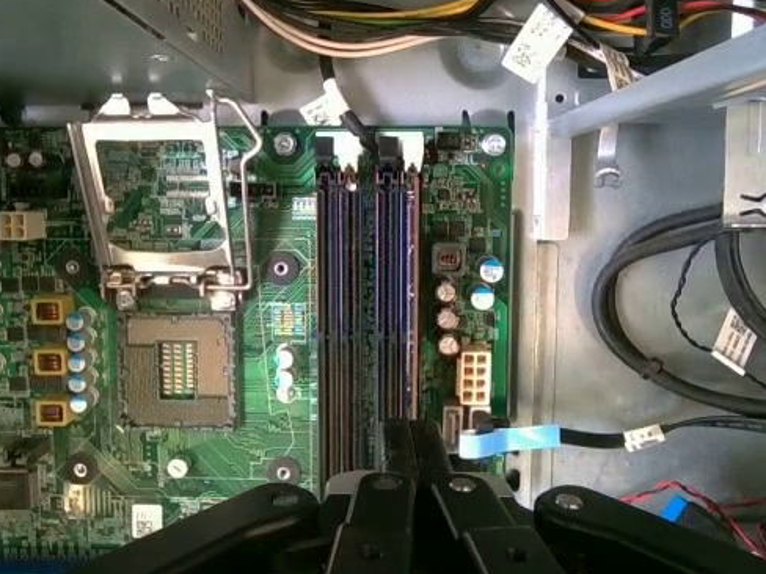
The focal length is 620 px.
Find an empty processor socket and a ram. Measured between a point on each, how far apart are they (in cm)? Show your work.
Empty processor socket: at (179, 367), depth ≈ 22.1 cm
Ram: at (390, 301), depth ≈ 21.2 cm
Gap across the image ≈ 7.8 cm
Depth gap = 22.1 - 21.2 = 0.9 cm
Total distance = √(gap across the image² + depth gap²) = √(7.8² + 0.9²) = 7.9 cm
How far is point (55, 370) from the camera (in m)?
0.216
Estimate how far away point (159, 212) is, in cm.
21.7
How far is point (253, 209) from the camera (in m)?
0.216
